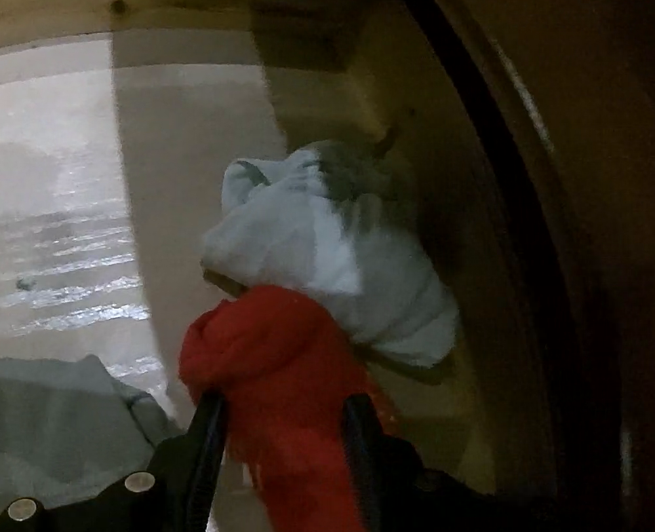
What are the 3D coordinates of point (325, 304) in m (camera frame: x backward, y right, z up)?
(-0.137, -0.001, -0.013)

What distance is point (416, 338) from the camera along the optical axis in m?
0.147

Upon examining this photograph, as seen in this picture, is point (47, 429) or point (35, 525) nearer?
point (35, 525)

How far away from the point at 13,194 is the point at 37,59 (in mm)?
69

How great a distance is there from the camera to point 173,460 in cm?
7.9

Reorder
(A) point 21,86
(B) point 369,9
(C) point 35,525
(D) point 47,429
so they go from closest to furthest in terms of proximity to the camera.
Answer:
(C) point 35,525 < (D) point 47,429 < (A) point 21,86 < (B) point 369,9

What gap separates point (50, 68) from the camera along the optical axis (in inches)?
5.48

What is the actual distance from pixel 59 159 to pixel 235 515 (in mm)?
165

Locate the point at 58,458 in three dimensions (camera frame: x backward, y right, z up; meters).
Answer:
(-0.104, -0.091, -0.065)

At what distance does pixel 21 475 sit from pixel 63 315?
0.062 metres

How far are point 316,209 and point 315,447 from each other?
0.076 meters

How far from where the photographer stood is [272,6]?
0.172m

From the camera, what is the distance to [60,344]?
4.81 inches

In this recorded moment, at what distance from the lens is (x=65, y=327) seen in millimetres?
125

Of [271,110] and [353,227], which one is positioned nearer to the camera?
[353,227]

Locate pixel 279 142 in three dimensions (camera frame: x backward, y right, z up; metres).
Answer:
(-0.195, -0.023, 0.062)

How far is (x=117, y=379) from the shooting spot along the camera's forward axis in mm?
129

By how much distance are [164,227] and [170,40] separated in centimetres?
9.8

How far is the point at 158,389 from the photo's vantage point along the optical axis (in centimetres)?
13.6

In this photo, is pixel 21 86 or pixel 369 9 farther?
pixel 369 9

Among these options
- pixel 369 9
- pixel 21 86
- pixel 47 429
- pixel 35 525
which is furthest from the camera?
pixel 369 9

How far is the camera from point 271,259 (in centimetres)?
13.7

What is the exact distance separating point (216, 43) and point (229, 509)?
0.717 feet
